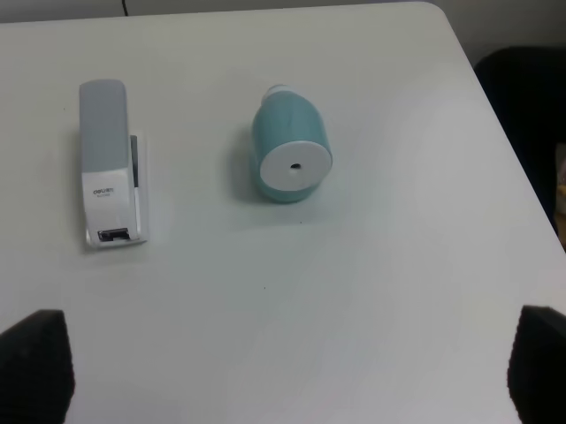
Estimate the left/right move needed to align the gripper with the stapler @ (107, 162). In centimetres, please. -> left: 13.8
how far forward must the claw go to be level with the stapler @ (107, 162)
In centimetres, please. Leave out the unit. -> 29.9
